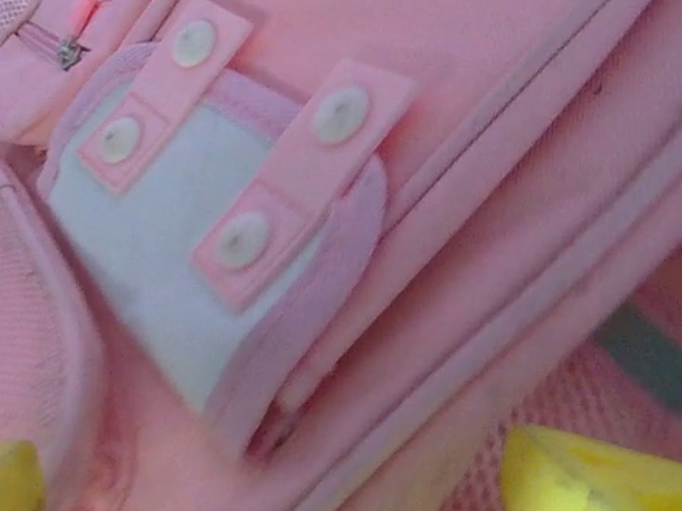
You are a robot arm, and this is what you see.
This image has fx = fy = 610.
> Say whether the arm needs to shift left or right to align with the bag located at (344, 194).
Right
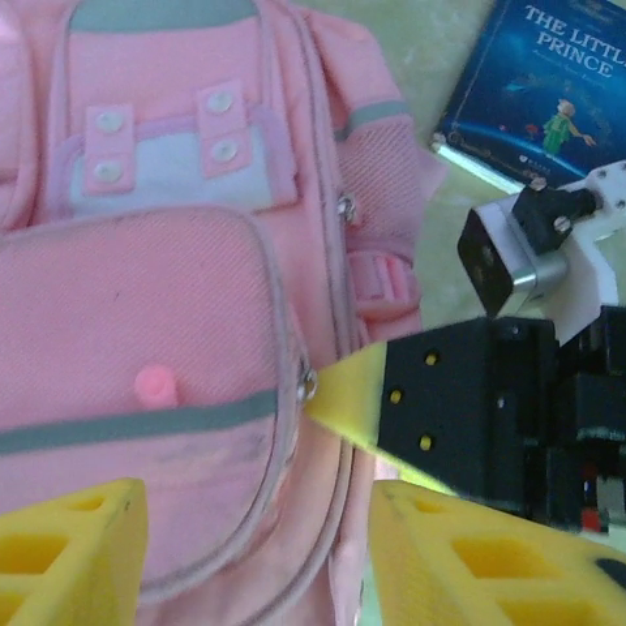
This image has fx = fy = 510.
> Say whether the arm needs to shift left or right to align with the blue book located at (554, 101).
Right
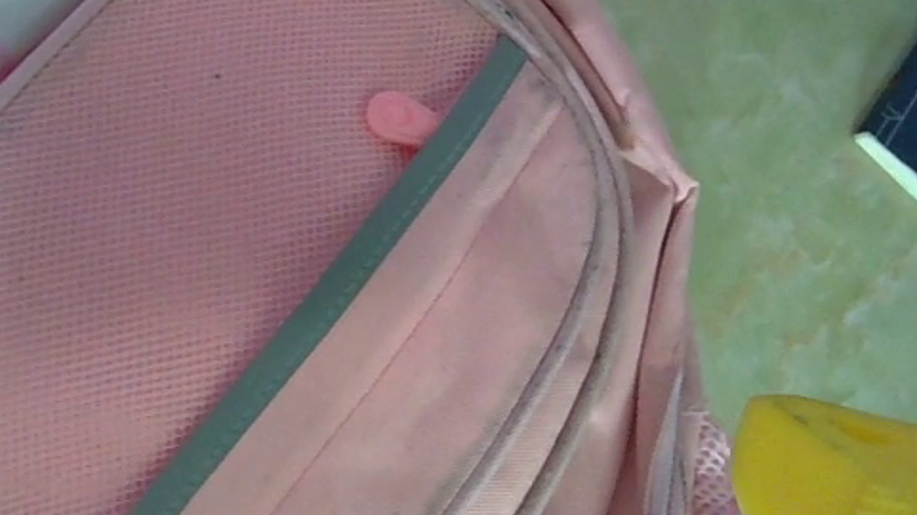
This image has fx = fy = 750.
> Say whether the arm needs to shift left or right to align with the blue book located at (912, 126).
Right
